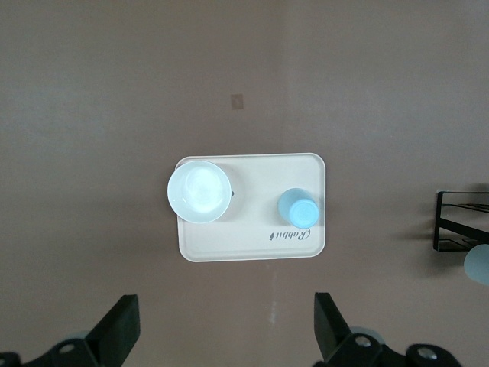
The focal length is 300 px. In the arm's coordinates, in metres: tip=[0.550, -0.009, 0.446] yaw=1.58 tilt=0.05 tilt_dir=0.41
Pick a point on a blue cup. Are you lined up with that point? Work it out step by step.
Blue cup: at (298, 208)
Going straight down, the gripper lands at: (237, 187)
Offset right in the image ≈ 0.109 m
Offset up in the image ≈ -0.028 m
Image right, in the arm's axes = (cos(yaw), sin(yaw)) = (cos(1.58), sin(1.58)) = (-0.009, 1.000)
Image up, in the arm's axes = (-sin(yaw), cos(yaw)) = (-1.000, -0.009)
Move = offset right × image right + offset up × image up = 0.109 × (-0.009, 1.000) + (-0.028) × (-1.000, -0.009) = (0.027, 0.109) m
Goal = tip + move = (0.550, -0.009) + (0.027, 0.109) = (0.577, 0.100) m
Length of the move = √(0.027² + 0.109²) = 0.112 m
Lined up (within 0.02 m)? 0.112 ≥ 0.02, so no
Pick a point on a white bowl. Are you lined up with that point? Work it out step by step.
White bowl: at (199, 186)
Going straight down, the gripper lands at: (237, 187)
Offset right in the image ≈ -0.074 m
Offset up in the image ≈ 0.006 m
Image right, in the arm's axes = (cos(yaw), sin(yaw)) = (cos(1.58), sin(1.58)) = (-0.009, 1.000)
Image up, in the arm's axes = (-sin(yaw), cos(yaw)) = (-1.000, -0.009)
Move = offset right × image right + offset up × image up = -0.074 × (-0.009, 1.000) + 0.006 × (-1.000, -0.009) = (-0.005, -0.074) m
Goal = tip + move = (0.550, -0.009) + (-0.005, -0.074) = (0.545, -0.083) m
Length of the move = √((-0.005)² + (-0.074)²) = 0.074 m
Lined up (within 0.02 m)? 0.074 ≥ 0.02, so no
